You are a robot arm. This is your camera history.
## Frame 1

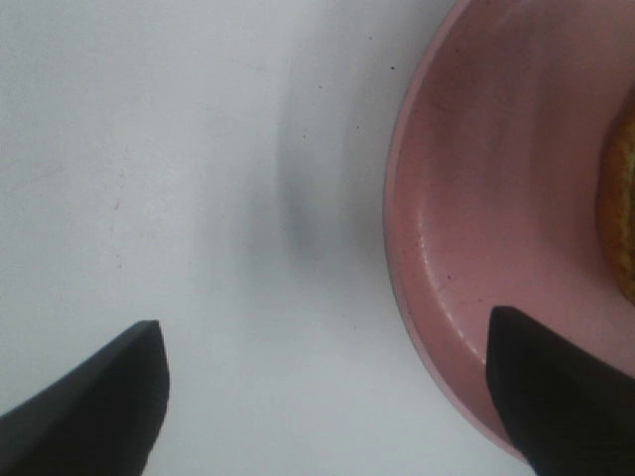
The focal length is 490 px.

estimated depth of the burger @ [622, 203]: 17 cm.
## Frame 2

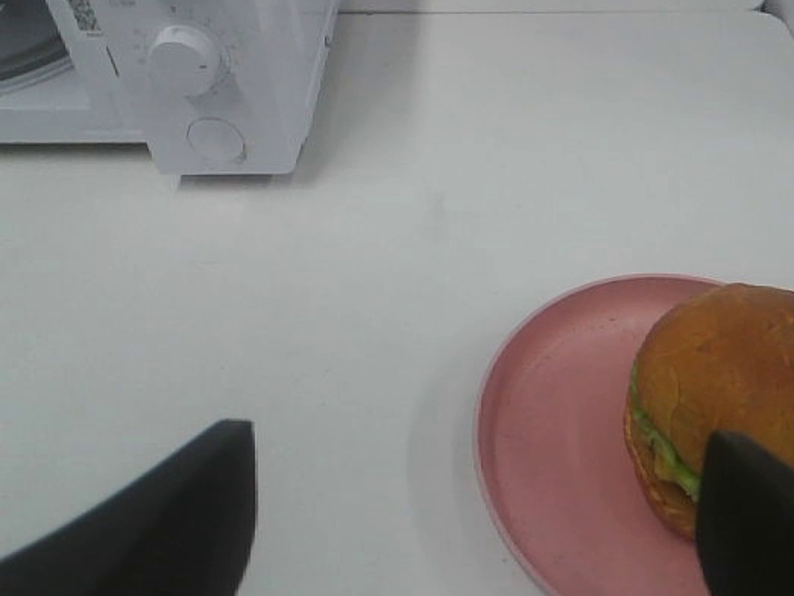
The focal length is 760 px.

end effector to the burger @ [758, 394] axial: 15 cm.
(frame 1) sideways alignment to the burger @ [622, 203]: Right by 10 cm.
